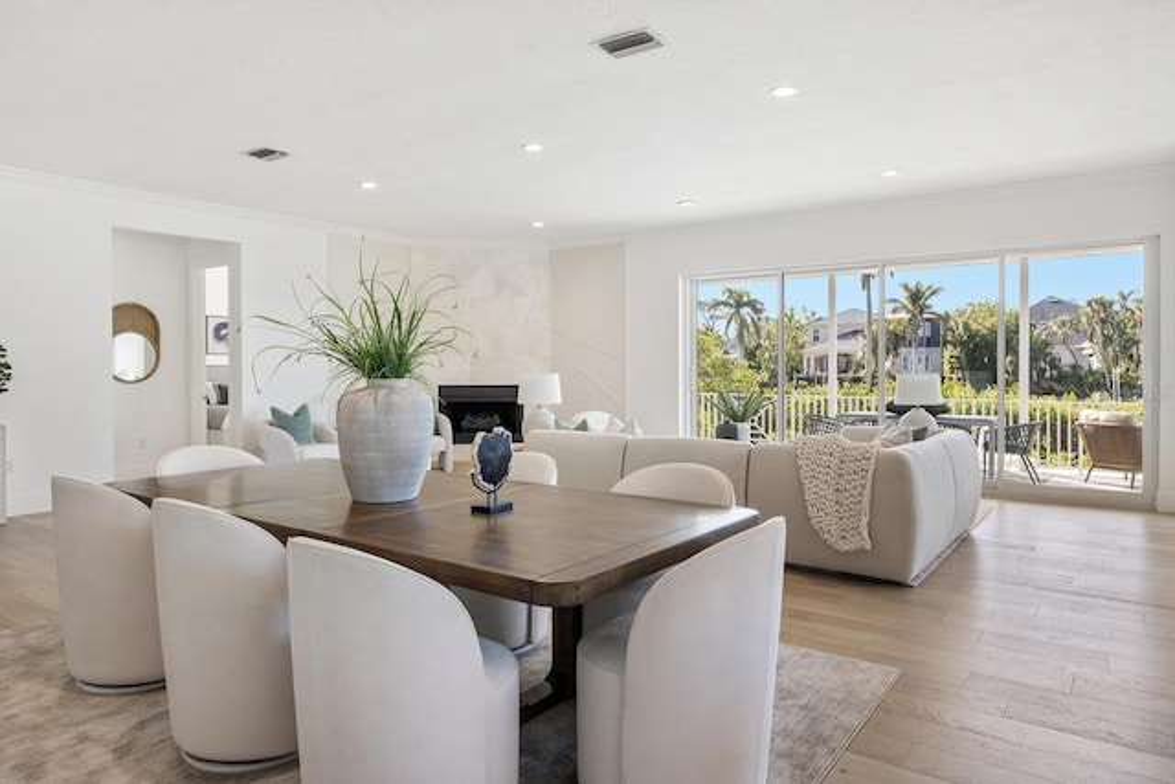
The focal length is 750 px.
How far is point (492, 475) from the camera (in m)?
2.254
